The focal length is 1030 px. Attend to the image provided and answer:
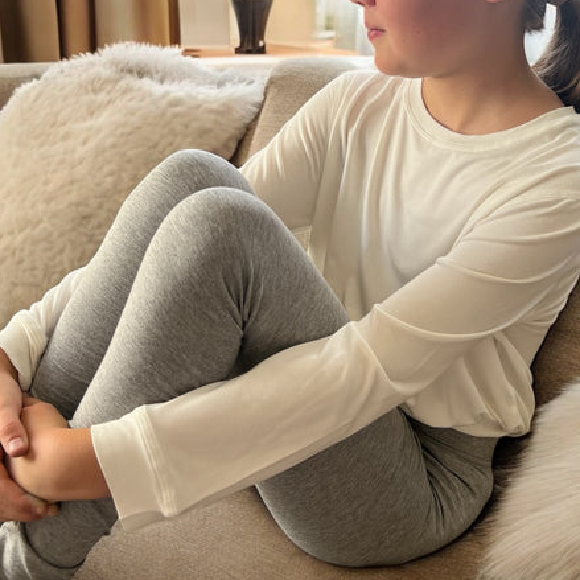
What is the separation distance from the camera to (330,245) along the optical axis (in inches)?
48.4

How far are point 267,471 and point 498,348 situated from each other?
1.00 ft

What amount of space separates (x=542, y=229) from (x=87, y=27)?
2165 millimetres

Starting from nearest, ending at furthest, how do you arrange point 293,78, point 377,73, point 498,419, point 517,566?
point 517,566, point 498,419, point 377,73, point 293,78

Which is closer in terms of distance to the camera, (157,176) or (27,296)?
(157,176)

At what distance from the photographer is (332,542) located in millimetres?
981

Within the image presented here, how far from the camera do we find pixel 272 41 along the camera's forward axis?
298cm

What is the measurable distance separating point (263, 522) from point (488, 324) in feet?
1.06

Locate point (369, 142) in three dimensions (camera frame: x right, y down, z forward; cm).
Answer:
(9, -17, 121)

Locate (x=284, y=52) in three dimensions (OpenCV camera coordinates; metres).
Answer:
(-0.01, -0.62, 2.65)

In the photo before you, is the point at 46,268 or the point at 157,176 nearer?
the point at 157,176

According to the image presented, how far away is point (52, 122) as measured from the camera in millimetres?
1555

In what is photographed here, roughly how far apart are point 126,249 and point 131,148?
0.49 m

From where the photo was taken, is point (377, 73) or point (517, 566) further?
point (377, 73)

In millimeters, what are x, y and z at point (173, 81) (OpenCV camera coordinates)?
(-177, -318, 1565)

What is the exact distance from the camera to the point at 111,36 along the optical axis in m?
2.87

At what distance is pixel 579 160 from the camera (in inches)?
40.3

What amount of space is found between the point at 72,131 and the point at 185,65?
0.69ft

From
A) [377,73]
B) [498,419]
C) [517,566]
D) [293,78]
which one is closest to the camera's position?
[517,566]

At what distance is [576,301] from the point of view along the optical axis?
1113 mm

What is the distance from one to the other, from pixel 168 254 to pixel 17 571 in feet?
0.99

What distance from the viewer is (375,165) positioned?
1177mm

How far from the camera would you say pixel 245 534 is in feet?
3.49
